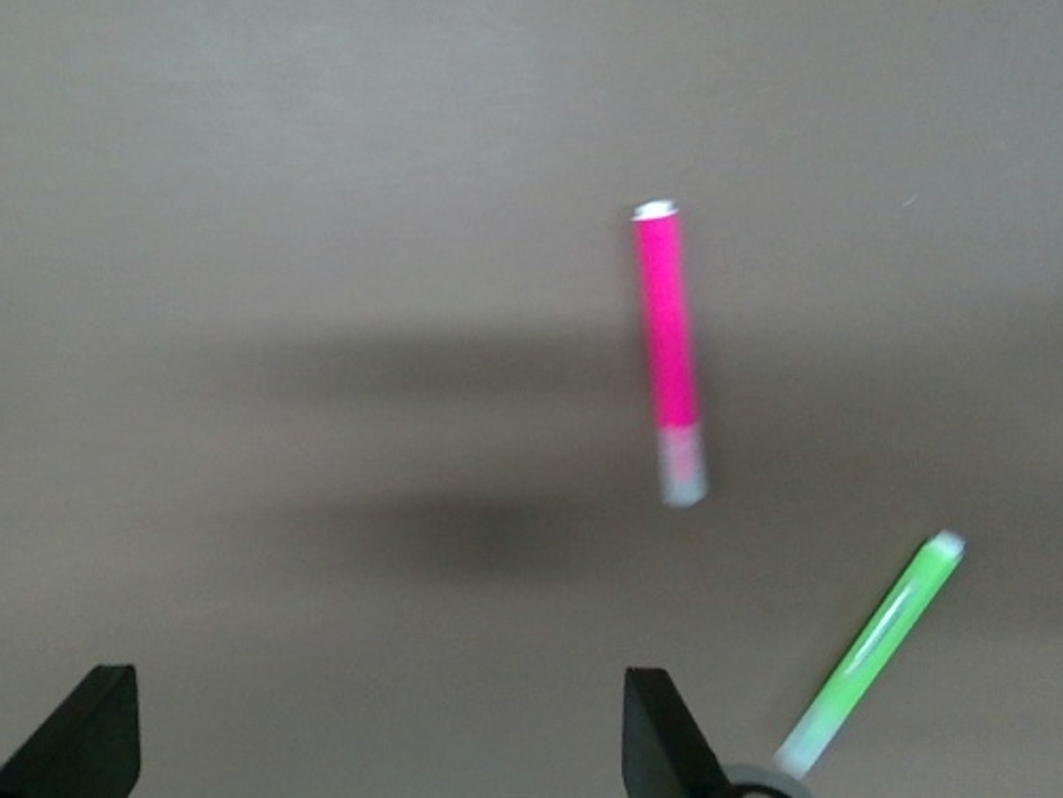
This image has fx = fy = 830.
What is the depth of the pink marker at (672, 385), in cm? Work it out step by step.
True span ~ 13.6 cm
Opposite edges: (654, 203), (685, 505)
Span in the image = sqrt((685 - 654)**2 + (505 - 203)**2) = 304 px
Depth = focal length * true span / span in the image = 830 * 13.6 / 304 = 37.1 cm
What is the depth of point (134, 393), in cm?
35.7
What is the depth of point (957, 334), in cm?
35.9
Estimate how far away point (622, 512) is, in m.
0.376
